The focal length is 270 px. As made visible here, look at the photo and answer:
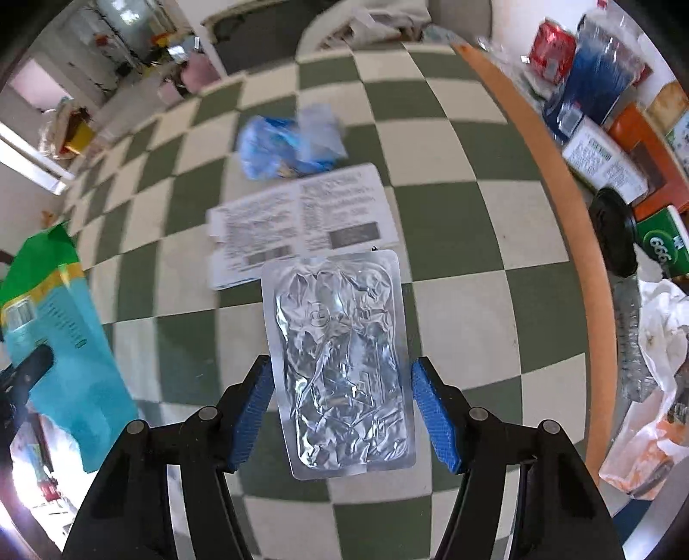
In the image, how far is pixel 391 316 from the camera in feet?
0.373

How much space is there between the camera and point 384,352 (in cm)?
11.1

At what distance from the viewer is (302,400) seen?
0.107 metres

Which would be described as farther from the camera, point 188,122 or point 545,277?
point 188,122

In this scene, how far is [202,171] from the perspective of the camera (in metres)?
0.213

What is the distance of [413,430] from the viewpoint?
0.105m

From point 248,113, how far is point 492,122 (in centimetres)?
25.4

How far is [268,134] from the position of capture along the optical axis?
18.5 cm

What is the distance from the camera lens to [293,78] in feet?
0.754

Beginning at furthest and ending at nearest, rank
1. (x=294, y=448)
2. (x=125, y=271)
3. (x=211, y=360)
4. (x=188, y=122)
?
(x=188, y=122), (x=125, y=271), (x=211, y=360), (x=294, y=448)

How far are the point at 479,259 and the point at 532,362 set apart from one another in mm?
83

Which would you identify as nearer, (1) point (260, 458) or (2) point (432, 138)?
(1) point (260, 458)

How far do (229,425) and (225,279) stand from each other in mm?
143

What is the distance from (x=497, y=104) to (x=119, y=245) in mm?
441

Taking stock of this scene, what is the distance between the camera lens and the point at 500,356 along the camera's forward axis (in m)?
0.149

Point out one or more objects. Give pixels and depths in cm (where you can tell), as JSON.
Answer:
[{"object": "crumpled blue wrapper", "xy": [289, 144], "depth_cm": 18.5}, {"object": "white printed card", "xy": [302, 220], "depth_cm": 18.7}, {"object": "black lid", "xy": [613, 233]}, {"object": "silver foil blister pack", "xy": [340, 358], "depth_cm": 10.9}]

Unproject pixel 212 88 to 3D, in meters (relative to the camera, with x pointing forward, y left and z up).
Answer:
(0.252, 0.184, 0.286)

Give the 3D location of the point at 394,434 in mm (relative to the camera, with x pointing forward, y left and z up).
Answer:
(104, -23, -64)
